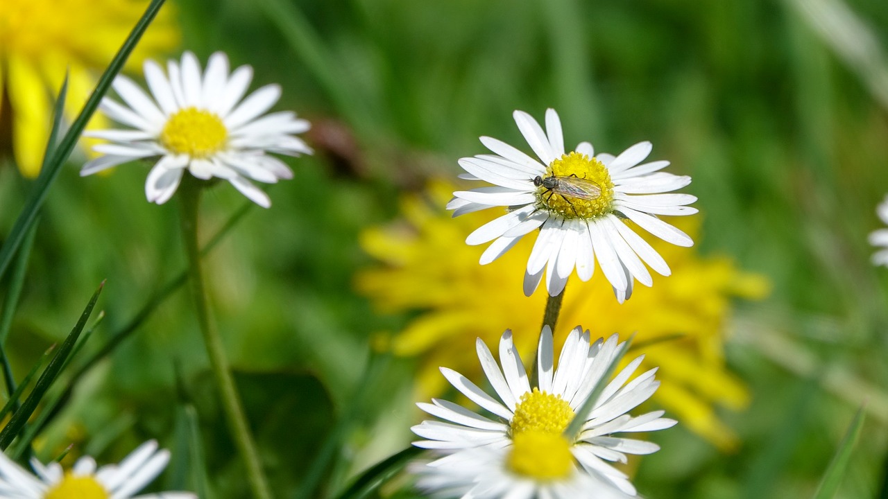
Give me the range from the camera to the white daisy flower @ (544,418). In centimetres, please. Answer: 10.8 cm.
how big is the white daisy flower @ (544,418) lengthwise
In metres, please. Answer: 0.020 m.
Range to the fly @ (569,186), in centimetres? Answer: 12.0 cm.
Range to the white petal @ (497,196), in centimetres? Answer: 12.0 cm.
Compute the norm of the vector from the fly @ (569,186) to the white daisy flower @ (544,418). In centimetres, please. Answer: 2.3 cm.
